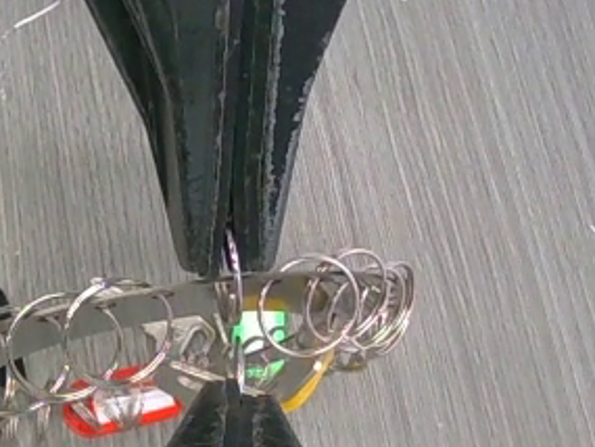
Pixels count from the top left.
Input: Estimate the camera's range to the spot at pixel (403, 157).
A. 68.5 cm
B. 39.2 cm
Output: B
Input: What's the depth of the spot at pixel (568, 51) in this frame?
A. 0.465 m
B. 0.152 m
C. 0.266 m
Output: A
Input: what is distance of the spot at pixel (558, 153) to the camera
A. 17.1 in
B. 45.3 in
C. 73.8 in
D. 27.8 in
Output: A
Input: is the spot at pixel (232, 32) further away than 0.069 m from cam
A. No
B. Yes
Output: B
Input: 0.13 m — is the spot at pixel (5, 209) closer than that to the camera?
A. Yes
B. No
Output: B
